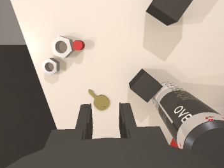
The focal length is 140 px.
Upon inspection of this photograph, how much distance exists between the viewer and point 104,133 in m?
0.28

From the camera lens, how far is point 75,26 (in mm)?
232

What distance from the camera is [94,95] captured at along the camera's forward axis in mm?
261

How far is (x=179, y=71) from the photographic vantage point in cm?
24.6

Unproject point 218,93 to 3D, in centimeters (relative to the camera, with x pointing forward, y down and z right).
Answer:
(25.4, 1.5, 18.1)

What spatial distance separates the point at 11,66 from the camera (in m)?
0.62

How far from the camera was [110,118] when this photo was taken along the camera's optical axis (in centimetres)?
27.5

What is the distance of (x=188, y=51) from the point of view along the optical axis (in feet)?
0.78

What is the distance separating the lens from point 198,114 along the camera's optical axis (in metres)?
0.14

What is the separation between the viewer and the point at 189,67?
0.24 metres
